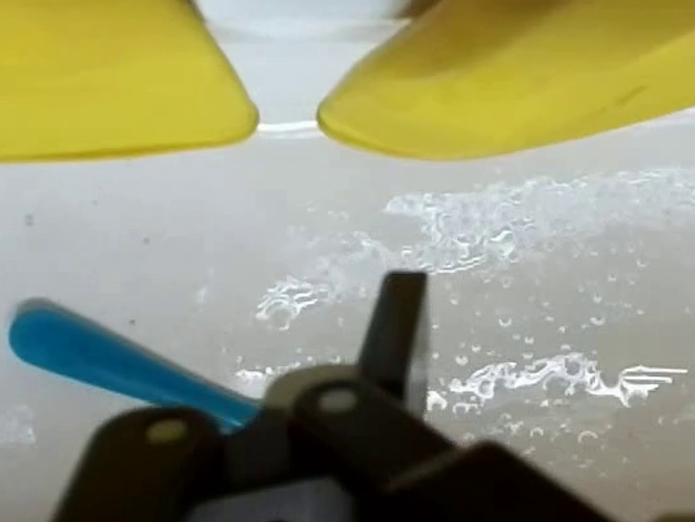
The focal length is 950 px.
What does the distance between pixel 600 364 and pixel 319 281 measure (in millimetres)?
115

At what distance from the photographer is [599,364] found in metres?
0.370

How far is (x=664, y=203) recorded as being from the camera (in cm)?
33.9

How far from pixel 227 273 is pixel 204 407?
58 mm

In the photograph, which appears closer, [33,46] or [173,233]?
[33,46]

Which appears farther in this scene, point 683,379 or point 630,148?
point 683,379

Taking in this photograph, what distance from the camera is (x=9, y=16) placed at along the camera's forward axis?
172mm

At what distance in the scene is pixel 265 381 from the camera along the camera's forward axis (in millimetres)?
387

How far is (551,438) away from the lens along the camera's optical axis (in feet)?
1.261

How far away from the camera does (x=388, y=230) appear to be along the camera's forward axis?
356 mm

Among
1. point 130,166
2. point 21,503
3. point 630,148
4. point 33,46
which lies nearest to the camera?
point 33,46

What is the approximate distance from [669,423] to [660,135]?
0.123 m

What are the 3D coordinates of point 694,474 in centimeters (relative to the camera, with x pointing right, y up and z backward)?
(14.4, -8.9, -38.5)

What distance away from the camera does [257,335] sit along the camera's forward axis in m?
0.379

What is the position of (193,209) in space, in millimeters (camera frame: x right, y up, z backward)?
(-55, 19, -361)

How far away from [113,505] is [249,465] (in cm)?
1.9

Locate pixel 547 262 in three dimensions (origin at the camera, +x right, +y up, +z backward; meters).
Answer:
(0.076, -0.001, -0.355)

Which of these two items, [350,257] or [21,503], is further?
[21,503]

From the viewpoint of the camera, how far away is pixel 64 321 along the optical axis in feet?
1.253

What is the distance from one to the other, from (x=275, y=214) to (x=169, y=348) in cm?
7.0

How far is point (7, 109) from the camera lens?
8.39 inches

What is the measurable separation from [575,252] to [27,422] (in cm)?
22.4

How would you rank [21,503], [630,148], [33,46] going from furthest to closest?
[21,503], [630,148], [33,46]
